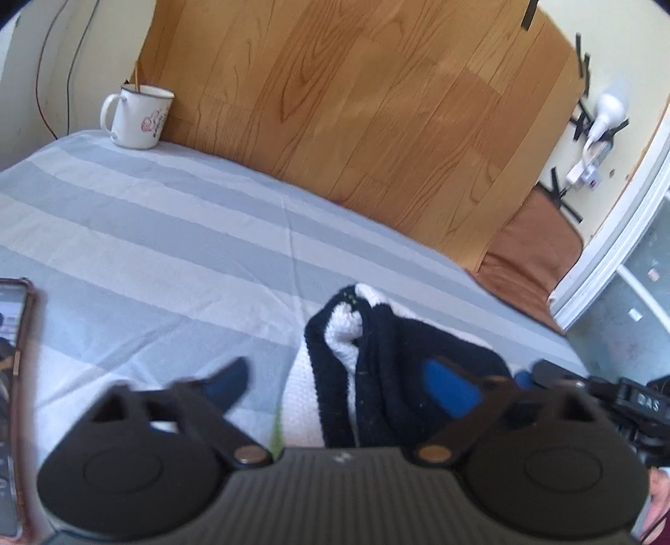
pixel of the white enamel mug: [136, 118]
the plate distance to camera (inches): No plate in view.
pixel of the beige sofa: Not in frame.
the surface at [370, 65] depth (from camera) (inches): 15.4
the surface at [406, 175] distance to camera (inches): 20.8
